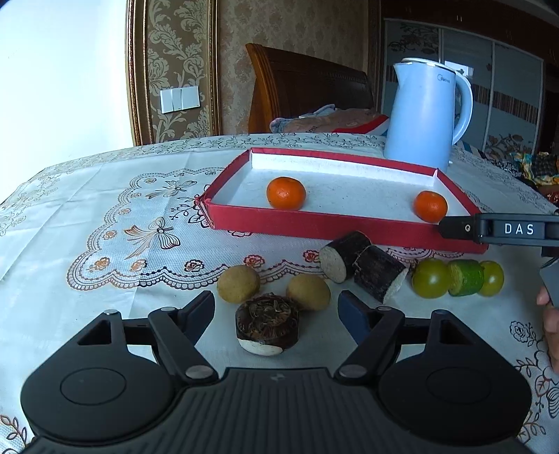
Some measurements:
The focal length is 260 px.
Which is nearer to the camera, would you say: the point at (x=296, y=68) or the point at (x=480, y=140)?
The point at (x=296, y=68)
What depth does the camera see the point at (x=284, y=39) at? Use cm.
125.1cm
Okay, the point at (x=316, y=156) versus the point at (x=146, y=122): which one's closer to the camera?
The point at (x=316, y=156)
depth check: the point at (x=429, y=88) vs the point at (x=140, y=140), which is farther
The point at (x=140, y=140)
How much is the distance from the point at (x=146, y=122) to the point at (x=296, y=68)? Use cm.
96.8cm
